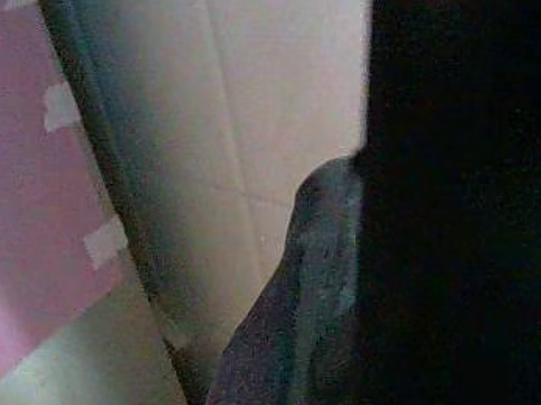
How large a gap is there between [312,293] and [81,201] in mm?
583

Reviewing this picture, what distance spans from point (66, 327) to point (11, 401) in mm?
74

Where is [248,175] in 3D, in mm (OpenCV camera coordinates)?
(-21, -28, 662)

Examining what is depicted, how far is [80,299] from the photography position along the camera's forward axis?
2.099 ft

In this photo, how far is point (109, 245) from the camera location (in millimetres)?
659

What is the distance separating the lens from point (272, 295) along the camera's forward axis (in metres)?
0.072

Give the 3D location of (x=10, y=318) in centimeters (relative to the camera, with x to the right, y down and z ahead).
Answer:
(-21.6, 9.7, 57.8)

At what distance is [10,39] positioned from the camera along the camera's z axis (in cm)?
54.3

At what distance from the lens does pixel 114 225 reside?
663 mm

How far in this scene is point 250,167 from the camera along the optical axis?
654 mm

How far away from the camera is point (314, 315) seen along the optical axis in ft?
0.213

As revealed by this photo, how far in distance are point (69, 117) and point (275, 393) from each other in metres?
0.575

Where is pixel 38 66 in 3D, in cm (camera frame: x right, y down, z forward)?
(-19.2, -11.5, 56.6)

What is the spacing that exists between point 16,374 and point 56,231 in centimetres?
12.7

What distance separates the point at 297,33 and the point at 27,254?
0.978 ft

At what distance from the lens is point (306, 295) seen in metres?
0.068

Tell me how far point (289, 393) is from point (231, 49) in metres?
0.554

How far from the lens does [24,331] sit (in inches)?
23.31
